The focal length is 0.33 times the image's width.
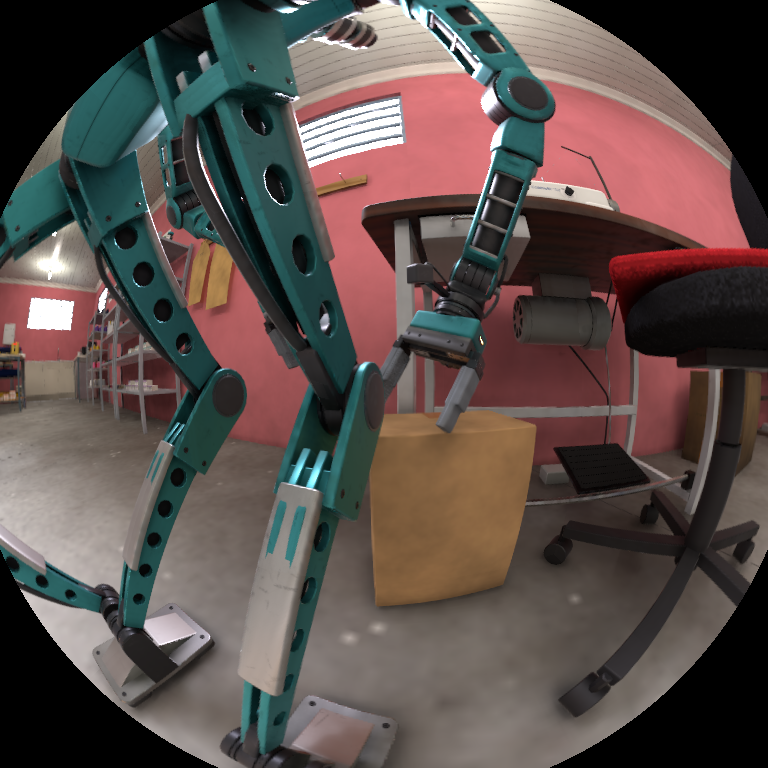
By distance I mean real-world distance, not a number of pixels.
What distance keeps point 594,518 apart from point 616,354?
2.451 feet

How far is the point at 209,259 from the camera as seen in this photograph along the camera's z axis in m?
1.412

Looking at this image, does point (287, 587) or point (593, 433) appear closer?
point (287, 587)

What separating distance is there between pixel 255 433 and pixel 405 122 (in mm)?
2138

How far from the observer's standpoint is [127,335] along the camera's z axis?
169.4cm

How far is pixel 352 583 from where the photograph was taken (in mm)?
372

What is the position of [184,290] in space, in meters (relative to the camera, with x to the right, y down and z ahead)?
(-1.609, -0.754, 1.486)

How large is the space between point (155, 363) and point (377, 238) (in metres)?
2.463

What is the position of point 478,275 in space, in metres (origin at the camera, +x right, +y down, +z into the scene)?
(0.130, -0.149, 0.307)

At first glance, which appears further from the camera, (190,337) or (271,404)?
(271,404)

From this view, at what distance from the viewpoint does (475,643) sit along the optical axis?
8.34 inches

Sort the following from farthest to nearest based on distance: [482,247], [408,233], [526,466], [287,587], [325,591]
1. [408,233]
2. [325,591]
3. [526,466]
4. [482,247]
5. [287,587]

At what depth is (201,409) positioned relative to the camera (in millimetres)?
246

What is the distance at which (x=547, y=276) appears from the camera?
2.121 ft

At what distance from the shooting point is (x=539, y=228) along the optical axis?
0.414 metres

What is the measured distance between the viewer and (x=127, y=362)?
5.567ft

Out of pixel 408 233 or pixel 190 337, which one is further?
pixel 408 233

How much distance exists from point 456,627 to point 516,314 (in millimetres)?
852

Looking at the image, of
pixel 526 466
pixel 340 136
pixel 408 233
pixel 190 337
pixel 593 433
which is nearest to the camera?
pixel 190 337

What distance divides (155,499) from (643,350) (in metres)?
0.689

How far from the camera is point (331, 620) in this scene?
27.5 cm

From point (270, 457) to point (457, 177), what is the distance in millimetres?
1660

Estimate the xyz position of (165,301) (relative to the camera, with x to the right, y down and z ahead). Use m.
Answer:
(-0.252, -0.095, 0.202)
